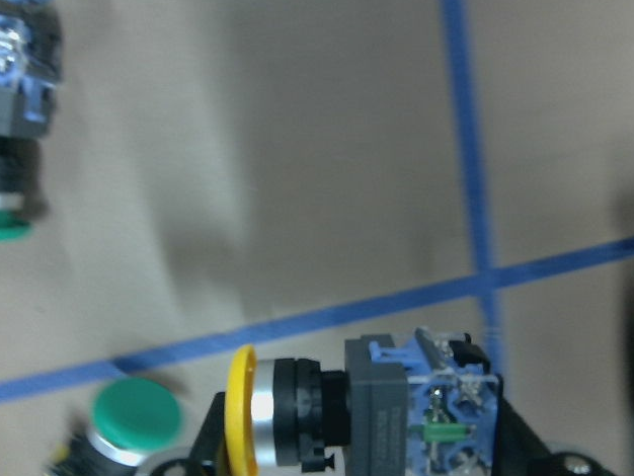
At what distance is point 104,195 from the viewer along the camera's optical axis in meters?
0.193

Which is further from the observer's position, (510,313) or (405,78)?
(510,313)

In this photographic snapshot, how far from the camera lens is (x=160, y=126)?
18.9cm

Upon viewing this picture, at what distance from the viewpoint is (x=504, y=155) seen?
204 mm

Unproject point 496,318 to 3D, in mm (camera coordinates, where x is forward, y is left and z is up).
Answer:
(221, -84, -38)

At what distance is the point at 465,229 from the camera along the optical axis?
0.689 ft

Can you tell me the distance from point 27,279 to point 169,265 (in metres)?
0.059

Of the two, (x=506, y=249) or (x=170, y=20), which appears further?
(x=506, y=249)

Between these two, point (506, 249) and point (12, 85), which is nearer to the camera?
point (12, 85)

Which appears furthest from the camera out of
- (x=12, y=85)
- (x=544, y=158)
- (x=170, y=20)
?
(x=544, y=158)

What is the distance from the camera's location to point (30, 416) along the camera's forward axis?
21.2 centimetres

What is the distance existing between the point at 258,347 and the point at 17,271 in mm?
107

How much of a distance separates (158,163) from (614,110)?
0.642ft

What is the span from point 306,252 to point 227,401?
0.086 meters

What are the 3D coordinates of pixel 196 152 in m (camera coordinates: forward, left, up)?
(0.193, 0.049, 0.035)

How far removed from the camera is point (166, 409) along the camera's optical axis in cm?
20.0

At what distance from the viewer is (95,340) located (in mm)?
207

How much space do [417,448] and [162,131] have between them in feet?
0.487

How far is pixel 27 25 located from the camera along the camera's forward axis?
155 millimetres

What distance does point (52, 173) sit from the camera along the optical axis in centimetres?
19.0

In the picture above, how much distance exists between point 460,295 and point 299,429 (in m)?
0.114

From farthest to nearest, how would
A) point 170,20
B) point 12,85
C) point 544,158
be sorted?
point 544,158, point 170,20, point 12,85

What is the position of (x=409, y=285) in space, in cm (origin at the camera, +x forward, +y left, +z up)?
(21.4, -4.2, -2.2)
